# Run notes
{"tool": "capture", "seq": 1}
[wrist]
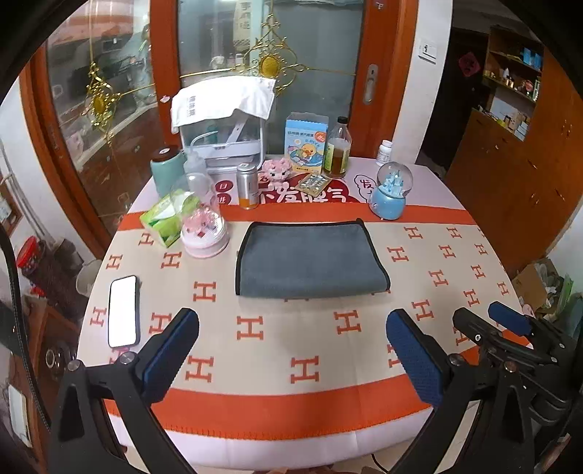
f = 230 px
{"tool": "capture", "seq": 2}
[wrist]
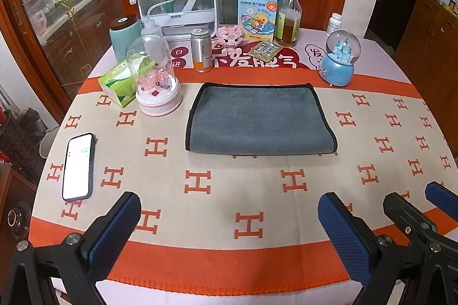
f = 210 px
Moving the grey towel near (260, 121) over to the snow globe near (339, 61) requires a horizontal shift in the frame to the right.
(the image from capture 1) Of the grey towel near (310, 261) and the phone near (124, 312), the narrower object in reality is the phone.
